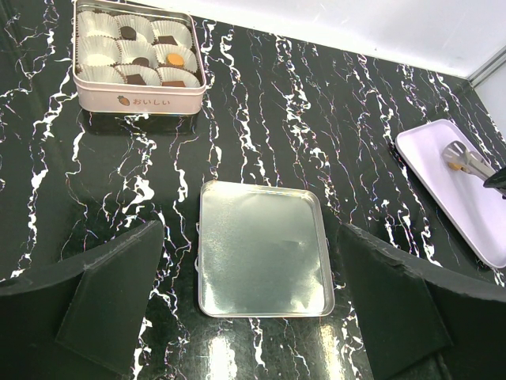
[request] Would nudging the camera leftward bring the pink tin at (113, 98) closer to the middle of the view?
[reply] yes
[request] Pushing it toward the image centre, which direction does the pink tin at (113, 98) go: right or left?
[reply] right
